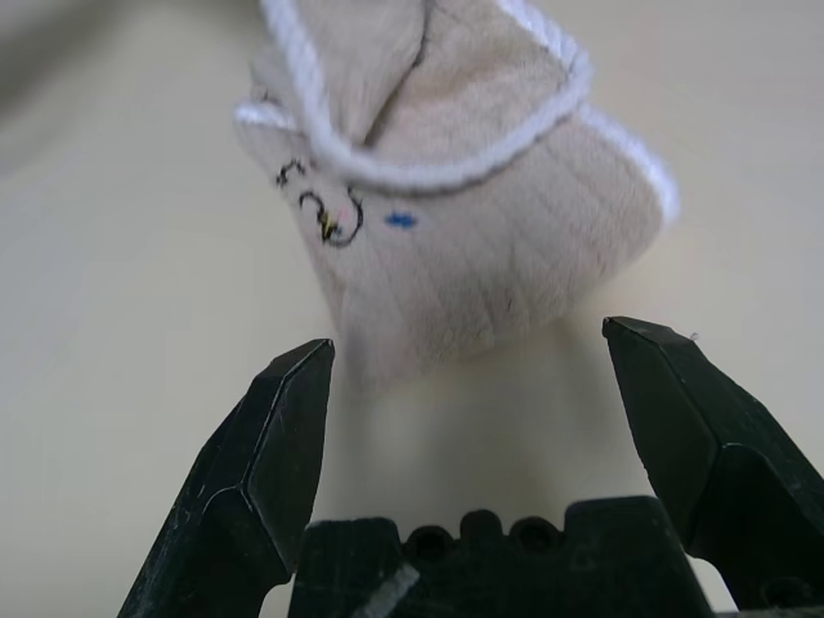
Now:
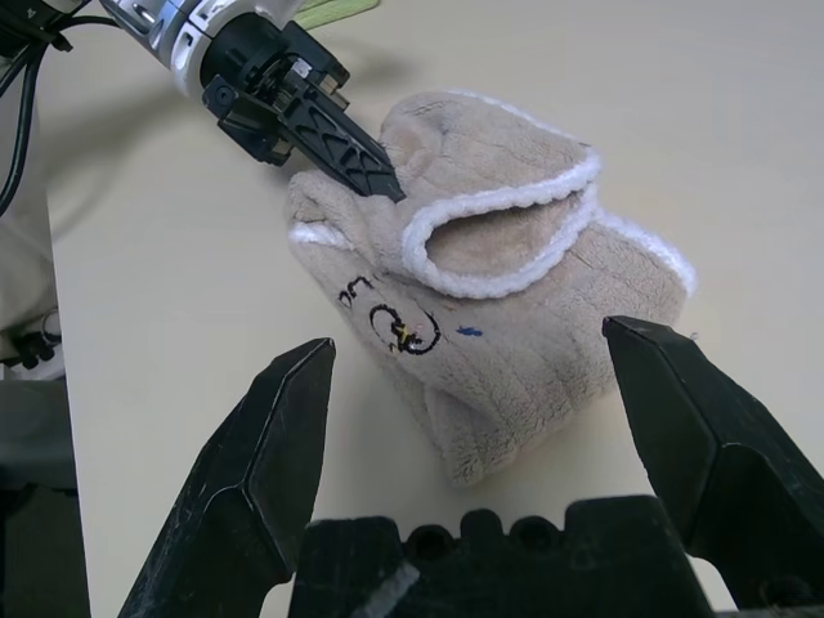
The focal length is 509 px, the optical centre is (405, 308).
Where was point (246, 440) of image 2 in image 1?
on the gripper
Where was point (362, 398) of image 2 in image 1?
hidden
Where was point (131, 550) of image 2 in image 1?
[29, 520]
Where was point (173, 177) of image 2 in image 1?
[136, 86]
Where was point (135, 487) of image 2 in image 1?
[44, 447]
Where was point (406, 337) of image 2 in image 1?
moved
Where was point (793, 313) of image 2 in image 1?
out of view
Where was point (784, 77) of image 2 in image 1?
out of view
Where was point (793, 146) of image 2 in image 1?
out of view
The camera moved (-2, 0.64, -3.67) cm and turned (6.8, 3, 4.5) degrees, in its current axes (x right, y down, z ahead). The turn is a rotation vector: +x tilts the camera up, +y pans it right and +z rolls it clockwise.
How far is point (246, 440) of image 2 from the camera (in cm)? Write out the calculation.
In image 1: it moves with the camera, so can't triangulate
Depth ≈ 8.5 cm
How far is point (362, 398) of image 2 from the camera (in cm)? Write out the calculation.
In image 1: hidden, so can't triangulate
Depth ≈ 20.1 cm
